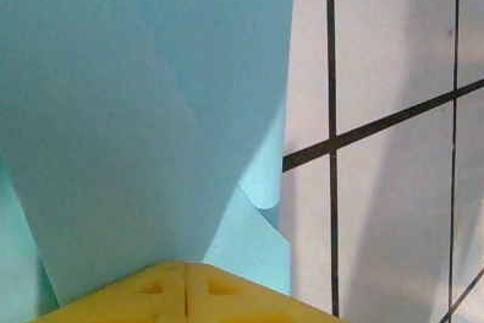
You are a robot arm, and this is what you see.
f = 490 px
Lateral shift needed to align the end effector with the paper at pixel 130,83 in centimeters?

0.8 left

Homework: given the wrist camera view, must the robot's hand move up or down to point directly at the paper at pixel 130,83?

up

